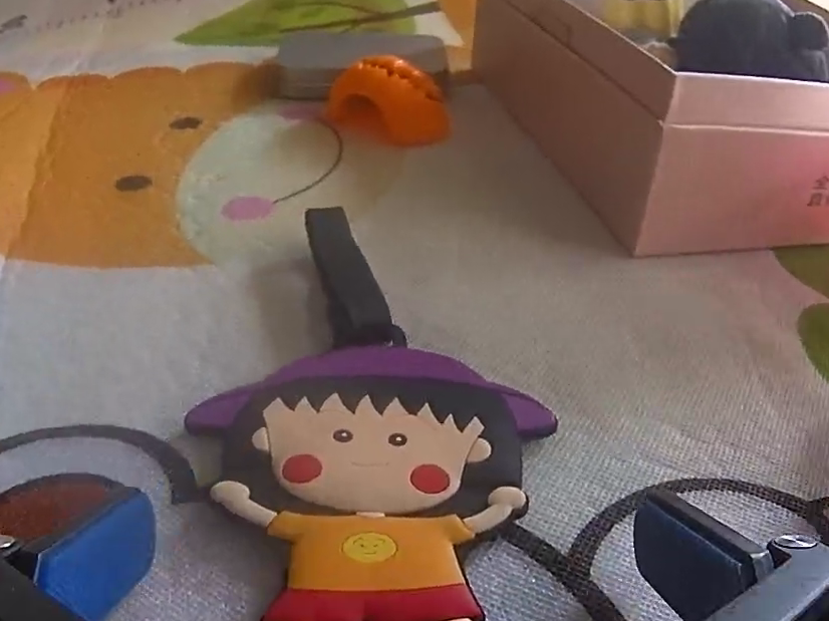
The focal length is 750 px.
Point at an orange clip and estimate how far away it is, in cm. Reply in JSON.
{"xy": [386, 97], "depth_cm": 30.8}
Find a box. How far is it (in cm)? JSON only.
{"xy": [681, 161], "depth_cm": 22.9}
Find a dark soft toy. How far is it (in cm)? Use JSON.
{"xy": [738, 29], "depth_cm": 29.4}
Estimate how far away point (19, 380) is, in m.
0.191
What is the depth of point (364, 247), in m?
0.250
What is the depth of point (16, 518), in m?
0.155
